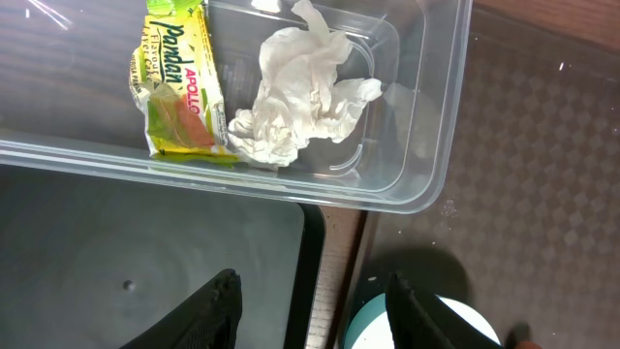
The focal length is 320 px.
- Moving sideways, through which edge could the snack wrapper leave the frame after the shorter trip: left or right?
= left
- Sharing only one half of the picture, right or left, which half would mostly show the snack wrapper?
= left
